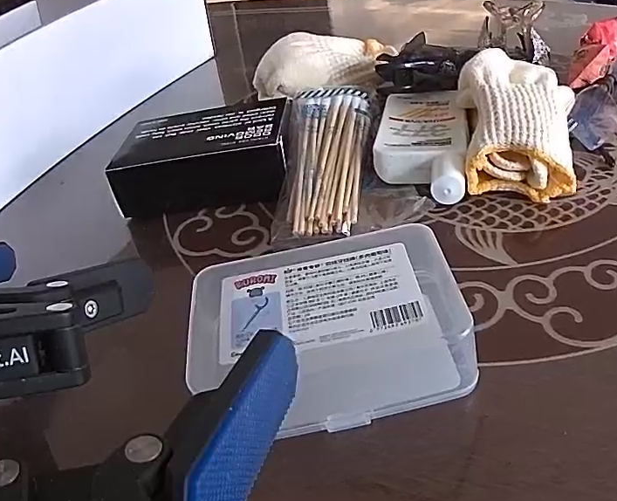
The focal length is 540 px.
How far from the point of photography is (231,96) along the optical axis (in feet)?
1.327

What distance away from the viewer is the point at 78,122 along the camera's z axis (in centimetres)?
38.3

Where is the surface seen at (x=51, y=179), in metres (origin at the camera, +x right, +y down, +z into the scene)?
(-0.189, -0.044, 0.356)

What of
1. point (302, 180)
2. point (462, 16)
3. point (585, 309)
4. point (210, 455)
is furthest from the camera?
point (462, 16)

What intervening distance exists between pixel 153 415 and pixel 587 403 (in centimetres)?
14.7

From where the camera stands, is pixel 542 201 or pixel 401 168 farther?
pixel 401 168

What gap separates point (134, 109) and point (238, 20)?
247mm

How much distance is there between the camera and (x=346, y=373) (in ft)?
0.485

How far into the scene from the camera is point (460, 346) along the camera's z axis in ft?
0.478

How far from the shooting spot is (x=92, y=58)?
37.7 centimetres

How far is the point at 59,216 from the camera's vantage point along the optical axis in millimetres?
310

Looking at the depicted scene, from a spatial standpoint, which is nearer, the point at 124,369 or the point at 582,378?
the point at 582,378

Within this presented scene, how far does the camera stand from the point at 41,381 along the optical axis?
0.397 feet

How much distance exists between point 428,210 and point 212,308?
0.380ft

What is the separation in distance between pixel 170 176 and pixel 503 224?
0.164 metres

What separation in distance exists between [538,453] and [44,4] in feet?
2.317

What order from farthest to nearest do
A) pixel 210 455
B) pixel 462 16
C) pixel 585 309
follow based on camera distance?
pixel 462 16 > pixel 585 309 > pixel 210 455

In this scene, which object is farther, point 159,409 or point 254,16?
point 254,16

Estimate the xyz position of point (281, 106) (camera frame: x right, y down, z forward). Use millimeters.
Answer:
(-17, -77, 284)

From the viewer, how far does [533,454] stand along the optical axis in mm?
139

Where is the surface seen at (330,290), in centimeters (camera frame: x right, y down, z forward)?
(0.7, 1.2, 16.7)

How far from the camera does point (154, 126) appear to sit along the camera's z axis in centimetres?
29.7

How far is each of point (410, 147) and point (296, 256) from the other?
10.1 centimetres
